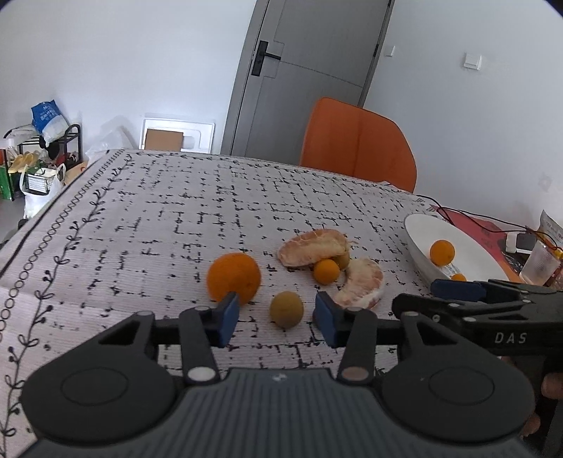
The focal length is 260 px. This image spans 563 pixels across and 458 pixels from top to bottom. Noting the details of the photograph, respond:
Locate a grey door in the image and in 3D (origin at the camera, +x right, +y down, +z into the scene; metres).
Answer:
(302, 70), at (0.144, -1.030, 1.412)

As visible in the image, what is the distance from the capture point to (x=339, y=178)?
1.714 ft

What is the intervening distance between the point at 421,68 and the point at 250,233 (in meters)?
1.453

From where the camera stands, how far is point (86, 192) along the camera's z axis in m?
0.263

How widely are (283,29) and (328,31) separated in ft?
0.966

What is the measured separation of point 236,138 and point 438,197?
1.233 meters

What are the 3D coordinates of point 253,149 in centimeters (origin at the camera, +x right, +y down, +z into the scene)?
(-16.8, -56.2, 165.1)

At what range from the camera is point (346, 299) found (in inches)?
8.58

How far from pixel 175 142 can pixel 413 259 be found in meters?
1.541

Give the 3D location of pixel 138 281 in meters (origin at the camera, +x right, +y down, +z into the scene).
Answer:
(-0.112, 0.037, 0.186)

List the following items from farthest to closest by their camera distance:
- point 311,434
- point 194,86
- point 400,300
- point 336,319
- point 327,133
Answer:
point 194,86, point 327,133, point 400,300, point 336,319, point 311,434

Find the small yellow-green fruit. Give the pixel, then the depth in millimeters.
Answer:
(286, 309), 186 millimeters

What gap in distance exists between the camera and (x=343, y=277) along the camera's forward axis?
26.2 cm

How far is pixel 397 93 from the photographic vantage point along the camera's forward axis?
1282 mm

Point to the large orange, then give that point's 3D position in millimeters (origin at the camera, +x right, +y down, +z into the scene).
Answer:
(234, 277), at (-32, 29, 181)

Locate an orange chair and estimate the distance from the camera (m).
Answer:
[358, 144], 0.813 m

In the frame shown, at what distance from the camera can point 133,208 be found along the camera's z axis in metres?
0.265

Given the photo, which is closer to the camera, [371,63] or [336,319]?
[336,319]

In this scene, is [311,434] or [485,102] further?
[485,102]

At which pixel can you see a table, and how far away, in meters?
(148,218), 0.254 meters

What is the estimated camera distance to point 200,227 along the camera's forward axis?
26.4 cm

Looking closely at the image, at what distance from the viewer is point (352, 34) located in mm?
1303
